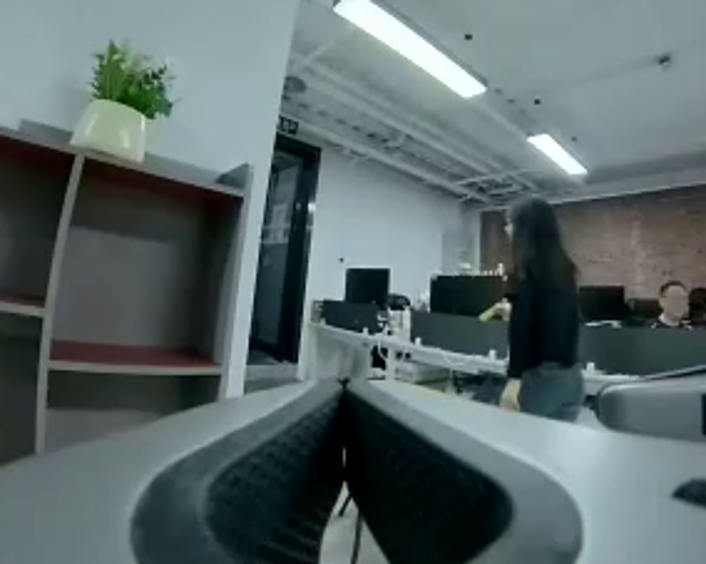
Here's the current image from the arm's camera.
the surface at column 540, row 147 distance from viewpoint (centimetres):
301
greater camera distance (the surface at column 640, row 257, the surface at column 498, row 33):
surface at column 640, row 257
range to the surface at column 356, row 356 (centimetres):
393
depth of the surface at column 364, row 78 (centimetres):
267
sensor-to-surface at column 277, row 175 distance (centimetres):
395
